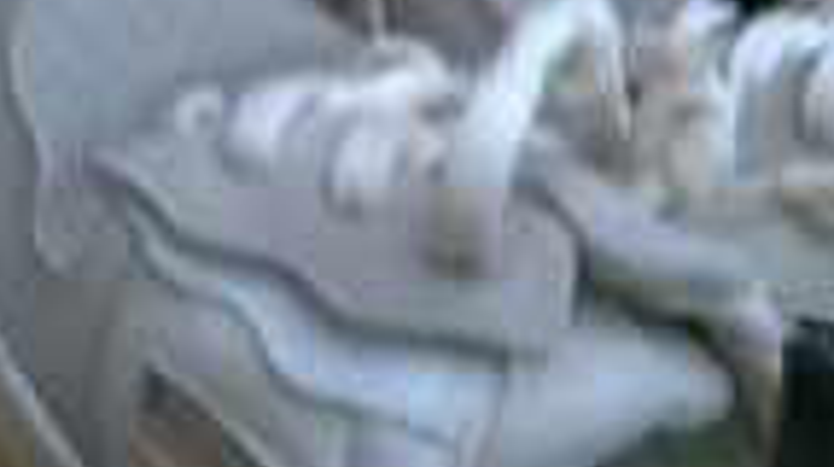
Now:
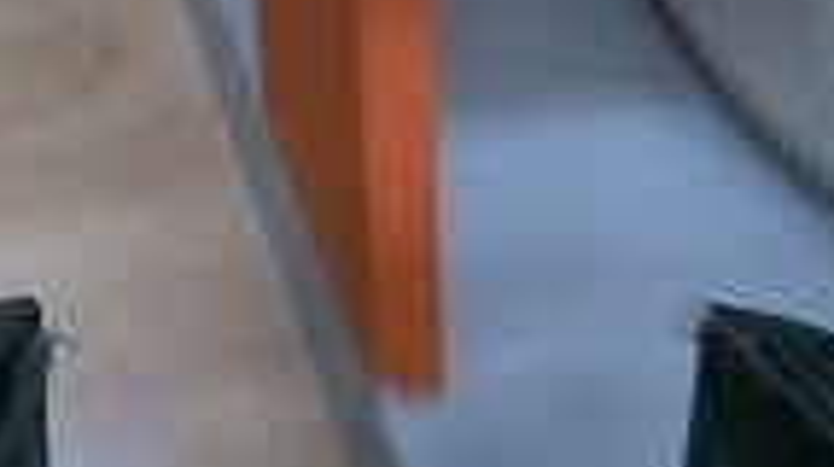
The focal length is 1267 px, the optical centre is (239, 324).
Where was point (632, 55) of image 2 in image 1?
out of view
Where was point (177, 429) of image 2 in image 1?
out of view
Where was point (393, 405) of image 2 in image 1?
out of view
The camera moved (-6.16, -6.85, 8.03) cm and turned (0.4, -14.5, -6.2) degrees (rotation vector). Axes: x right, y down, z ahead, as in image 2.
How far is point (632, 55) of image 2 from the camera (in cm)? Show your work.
In image 1: out of view, so can't triangulate
Estimated depth ≈ 15.4 cm
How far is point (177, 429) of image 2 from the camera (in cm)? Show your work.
In image 1: out of view, so can't triangulate
Estimated depth ≈ 13.1 cm
